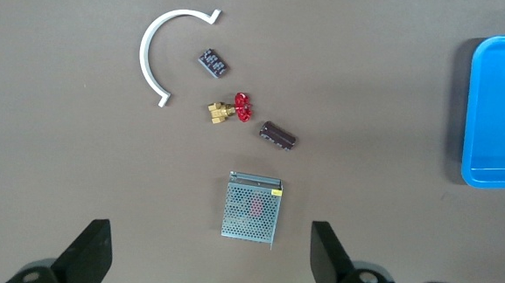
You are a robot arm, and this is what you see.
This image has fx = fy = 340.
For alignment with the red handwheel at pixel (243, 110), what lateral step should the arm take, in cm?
right: 2.9 cm
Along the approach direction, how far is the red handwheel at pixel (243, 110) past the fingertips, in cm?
42.4 cm
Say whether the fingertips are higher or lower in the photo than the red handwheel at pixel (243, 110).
lower
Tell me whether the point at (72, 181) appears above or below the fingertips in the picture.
above
